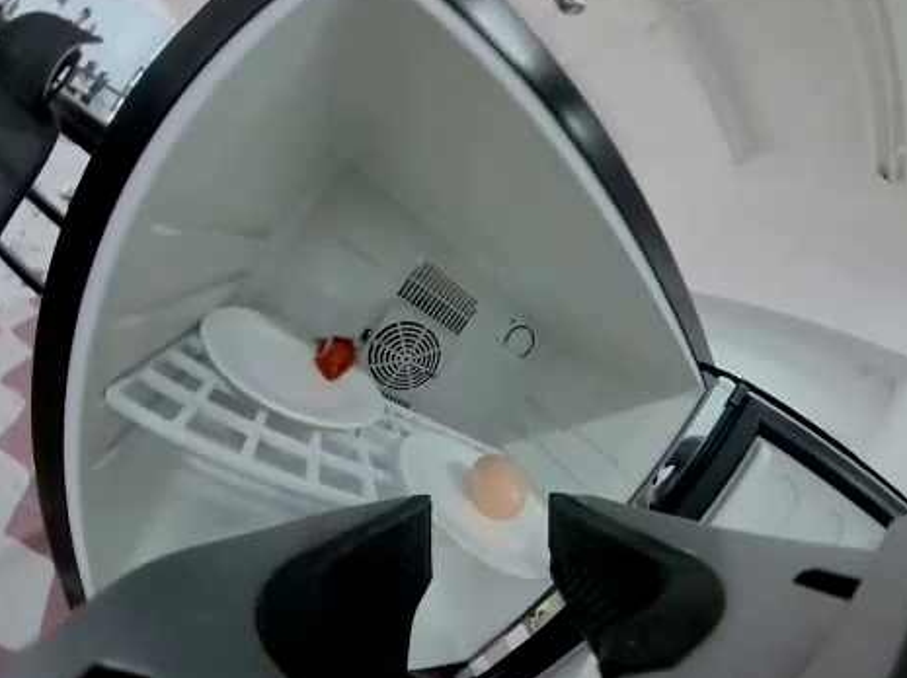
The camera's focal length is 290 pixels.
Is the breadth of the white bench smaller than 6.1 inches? Not in the image
